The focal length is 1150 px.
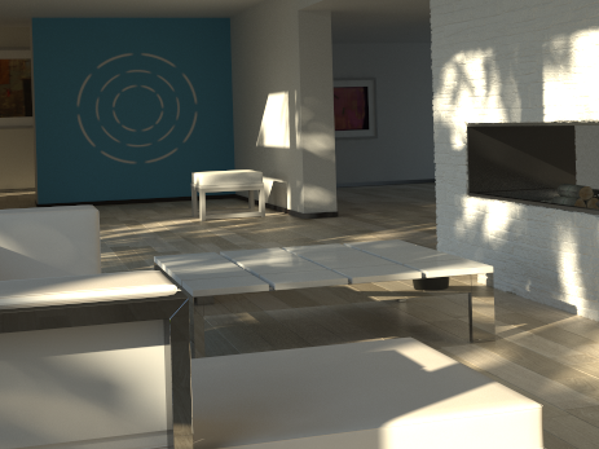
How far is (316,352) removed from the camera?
9.17 feet

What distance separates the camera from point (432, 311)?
5479 mm

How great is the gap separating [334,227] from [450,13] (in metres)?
3.70

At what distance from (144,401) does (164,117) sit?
12.0 metres

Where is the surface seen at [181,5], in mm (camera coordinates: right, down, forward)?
(-1267, -2358, 12426)

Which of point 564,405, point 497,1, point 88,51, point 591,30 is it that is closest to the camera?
point 564,405

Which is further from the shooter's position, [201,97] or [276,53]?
[201,97]

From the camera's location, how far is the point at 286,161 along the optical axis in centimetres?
1142

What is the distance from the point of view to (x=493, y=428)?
2.19m

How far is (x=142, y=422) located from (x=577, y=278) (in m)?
3.49

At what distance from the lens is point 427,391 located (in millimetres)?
2349

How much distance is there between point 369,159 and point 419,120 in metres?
0.91

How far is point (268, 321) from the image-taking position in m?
5.42

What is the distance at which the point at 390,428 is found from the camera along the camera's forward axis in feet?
7.02

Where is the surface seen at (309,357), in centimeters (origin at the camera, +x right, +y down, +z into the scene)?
(3, 31, 274)

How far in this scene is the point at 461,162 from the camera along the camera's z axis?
6.45 m

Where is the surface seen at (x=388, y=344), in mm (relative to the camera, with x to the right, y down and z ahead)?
(220, 294, 2841)

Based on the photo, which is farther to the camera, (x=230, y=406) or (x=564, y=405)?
(x=564, y=405)

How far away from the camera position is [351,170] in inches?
614

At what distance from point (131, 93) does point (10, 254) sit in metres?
10.1

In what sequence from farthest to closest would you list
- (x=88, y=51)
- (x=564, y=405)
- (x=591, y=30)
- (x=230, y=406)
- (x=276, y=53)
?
(x=88, y=51), (x=276, y=53), (x=591, y=30), (x=564, y=405), (x=230, y=406)

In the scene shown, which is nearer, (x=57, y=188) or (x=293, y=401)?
(x=293, y=401)

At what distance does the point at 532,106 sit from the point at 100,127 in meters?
8.93
